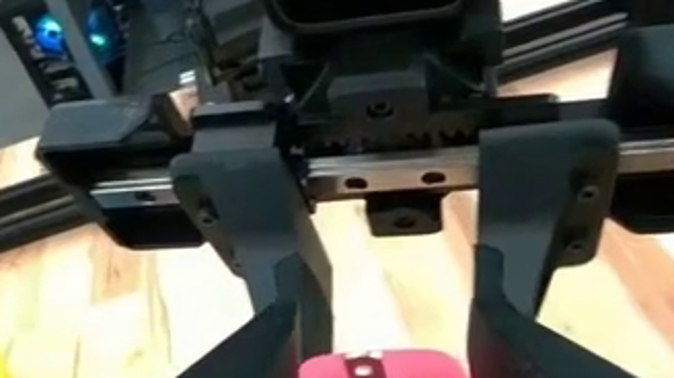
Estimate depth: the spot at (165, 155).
0.180 m

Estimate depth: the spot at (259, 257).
0.158 m

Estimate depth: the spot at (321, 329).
0.162 m

